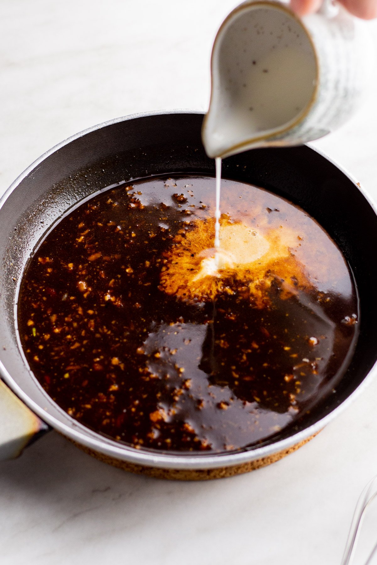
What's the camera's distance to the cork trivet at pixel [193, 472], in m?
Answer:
0.468
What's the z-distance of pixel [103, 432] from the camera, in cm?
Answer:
47.7
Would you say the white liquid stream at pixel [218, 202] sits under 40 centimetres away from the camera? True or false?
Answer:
false
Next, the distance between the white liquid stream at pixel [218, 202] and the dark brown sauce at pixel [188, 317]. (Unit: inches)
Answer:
3.3
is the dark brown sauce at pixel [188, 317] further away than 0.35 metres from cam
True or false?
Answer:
true
